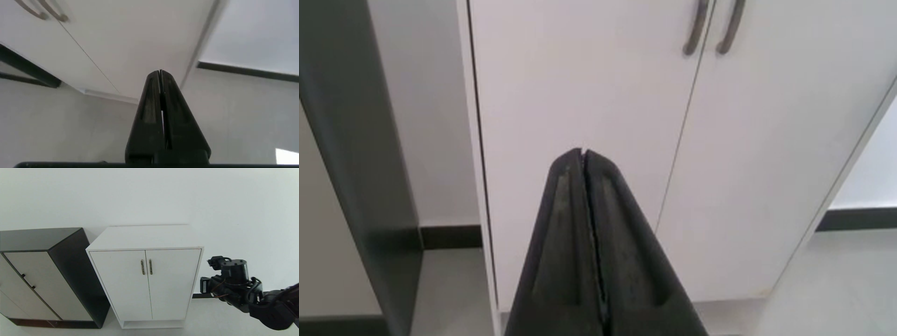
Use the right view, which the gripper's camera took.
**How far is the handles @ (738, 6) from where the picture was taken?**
approximately 47.2 centimeters

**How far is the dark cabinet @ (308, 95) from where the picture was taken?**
approximately 46.2 centimeters

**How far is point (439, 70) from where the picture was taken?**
approximately 76.9 centimeters

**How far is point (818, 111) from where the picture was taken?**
approximately 59.3 centimeters

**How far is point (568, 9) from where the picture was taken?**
approximately 44.7 centimeters

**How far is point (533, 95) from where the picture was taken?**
approximately 50.1 centimeters

